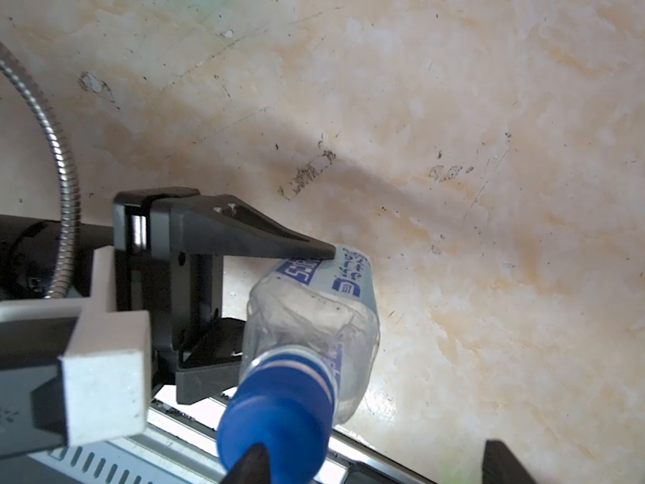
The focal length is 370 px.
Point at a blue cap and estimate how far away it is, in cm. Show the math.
Position in the image: (281, 407)
Opposite edges: (236, 392), (328, 441)
Size in the image = sqrt((328 - 236)^2 + (441 - 392)^2) = 104 px
Physical size: about 2.9 cm
Distance from the camera = focal length * physical size / size in the image = 370 * 2.9 / 104 = 10.3 cm
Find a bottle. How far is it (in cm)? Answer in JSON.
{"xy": [313, 332], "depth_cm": 14.8}
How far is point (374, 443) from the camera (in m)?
0.34
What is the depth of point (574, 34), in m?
0.34
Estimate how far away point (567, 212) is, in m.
0.34
